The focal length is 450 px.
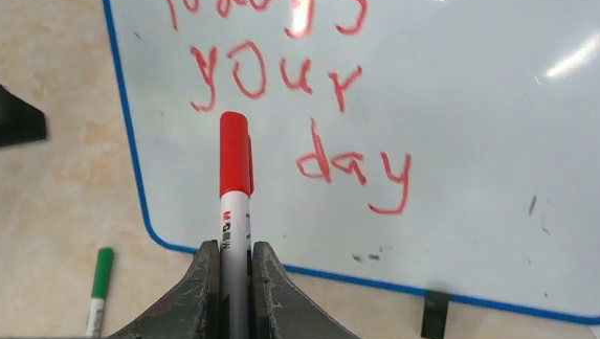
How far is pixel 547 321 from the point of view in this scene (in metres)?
0.274

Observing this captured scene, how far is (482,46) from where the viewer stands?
215 mm

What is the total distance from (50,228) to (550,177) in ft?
1.259

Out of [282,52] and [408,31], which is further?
[282,52]

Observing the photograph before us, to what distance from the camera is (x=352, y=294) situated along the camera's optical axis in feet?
1.000

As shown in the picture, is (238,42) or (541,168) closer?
(541,168)

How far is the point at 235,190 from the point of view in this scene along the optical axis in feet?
0.504

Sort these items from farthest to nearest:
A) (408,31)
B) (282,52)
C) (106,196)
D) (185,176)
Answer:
(106,196) > (185,176) > (282,52) > (408,31)

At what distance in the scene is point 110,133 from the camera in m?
0.424

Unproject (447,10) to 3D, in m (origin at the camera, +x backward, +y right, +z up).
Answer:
(-0.213, 0.066, 0.071)

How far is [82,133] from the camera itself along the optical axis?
433 mm

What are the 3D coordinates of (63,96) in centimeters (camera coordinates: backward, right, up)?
(-46.4, -25.4, 7.8)

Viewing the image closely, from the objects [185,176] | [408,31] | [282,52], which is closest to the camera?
[408,31]

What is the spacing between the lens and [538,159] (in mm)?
227

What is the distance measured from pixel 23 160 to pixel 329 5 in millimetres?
368

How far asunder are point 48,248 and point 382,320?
0.954ft

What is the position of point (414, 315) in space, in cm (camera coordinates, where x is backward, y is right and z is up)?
(-29.1, 7.1, -9.2)

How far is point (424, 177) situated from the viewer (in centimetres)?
24.9

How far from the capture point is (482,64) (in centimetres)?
21.8

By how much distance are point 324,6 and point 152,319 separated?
0.191 m

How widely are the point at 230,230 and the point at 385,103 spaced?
0.131 m

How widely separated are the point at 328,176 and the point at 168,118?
11.0 cm
